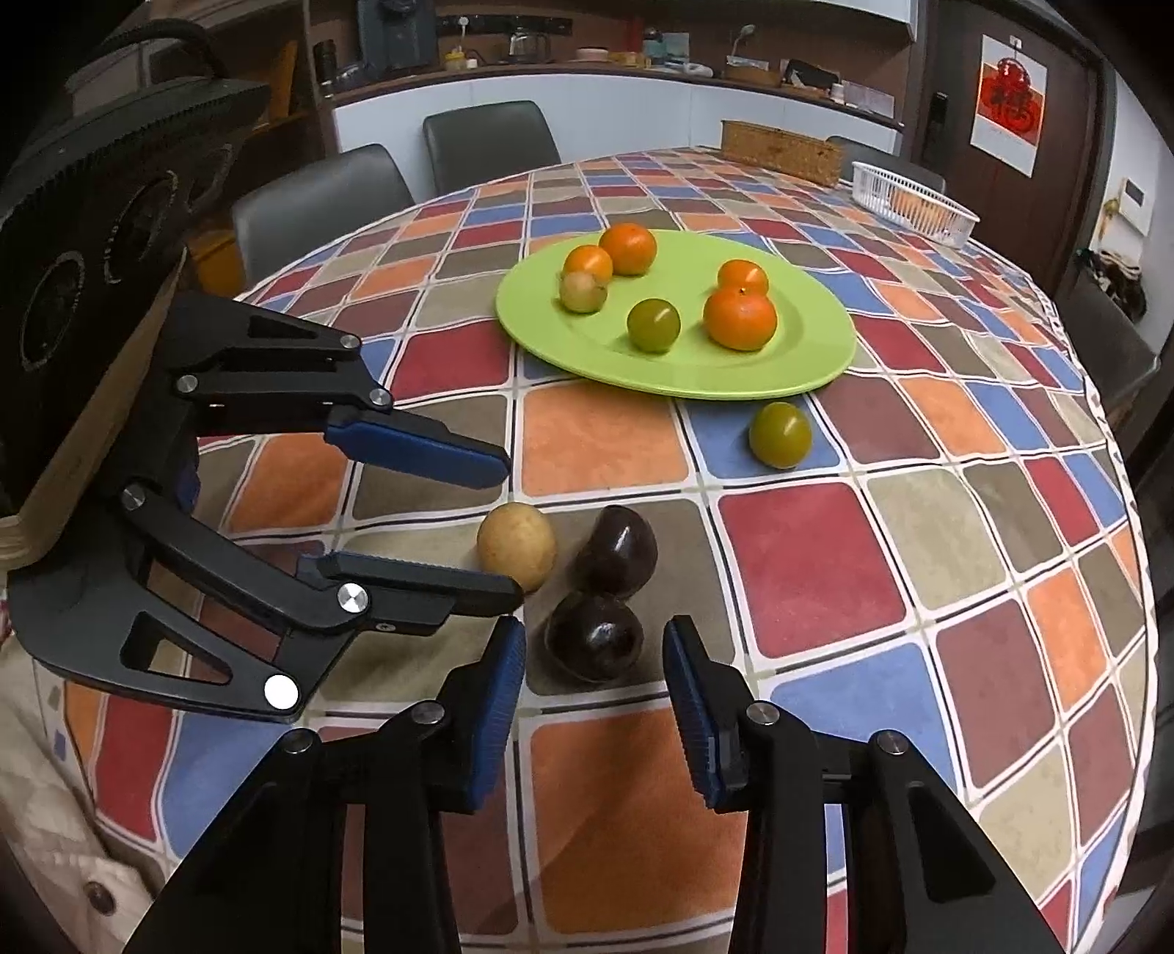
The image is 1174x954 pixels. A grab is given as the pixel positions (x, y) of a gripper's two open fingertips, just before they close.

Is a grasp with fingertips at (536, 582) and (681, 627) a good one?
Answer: Yes

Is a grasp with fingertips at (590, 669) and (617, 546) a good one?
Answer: No

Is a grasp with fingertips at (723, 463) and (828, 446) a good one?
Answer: Yes

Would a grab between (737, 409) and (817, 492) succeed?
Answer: No

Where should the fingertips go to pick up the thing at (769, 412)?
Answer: [[726, 466], [817, 432]]

